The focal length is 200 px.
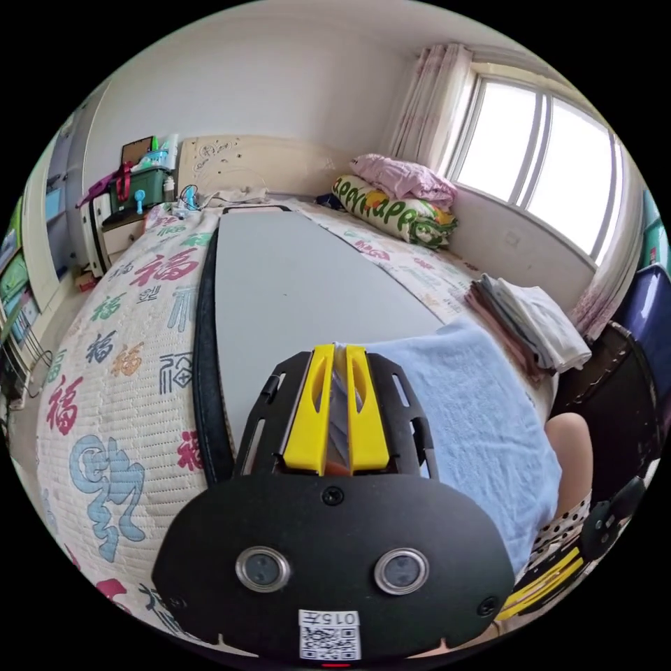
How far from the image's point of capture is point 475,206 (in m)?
1.24

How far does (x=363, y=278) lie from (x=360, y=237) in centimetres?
65.0

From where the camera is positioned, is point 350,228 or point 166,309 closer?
point 166,309

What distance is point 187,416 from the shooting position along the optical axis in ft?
0.76

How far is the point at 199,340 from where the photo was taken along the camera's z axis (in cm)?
31.8

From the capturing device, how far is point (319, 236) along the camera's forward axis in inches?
33.55

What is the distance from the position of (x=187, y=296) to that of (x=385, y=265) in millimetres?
723

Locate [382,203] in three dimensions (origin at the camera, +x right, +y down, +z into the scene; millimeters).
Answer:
(373, -1143, 1344)

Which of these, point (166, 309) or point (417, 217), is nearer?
point (166, 309)

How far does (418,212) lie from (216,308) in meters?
1.52

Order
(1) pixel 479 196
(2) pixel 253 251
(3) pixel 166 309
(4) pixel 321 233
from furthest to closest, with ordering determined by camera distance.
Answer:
(1) pixel 479 196
(4) pixel 321 233
(2) pixel 253 251
(3) pixel 166 309

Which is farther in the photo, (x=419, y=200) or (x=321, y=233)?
(x=419, y=200)

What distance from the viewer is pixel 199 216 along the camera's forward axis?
1.01m

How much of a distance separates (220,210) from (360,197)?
1.21 m

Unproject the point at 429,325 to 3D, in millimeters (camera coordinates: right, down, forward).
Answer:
(251, -47, 497)

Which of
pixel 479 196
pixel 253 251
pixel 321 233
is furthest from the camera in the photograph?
pixel 479 196

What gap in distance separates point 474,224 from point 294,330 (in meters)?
1.93

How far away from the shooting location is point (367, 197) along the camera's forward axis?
57.39 inches

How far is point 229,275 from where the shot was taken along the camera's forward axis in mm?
482

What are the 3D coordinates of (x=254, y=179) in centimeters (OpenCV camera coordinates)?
(-89.3, -176.9, 156.9)

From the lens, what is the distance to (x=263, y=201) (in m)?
1.50

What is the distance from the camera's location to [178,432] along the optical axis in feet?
0.69

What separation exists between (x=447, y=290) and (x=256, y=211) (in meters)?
1.33
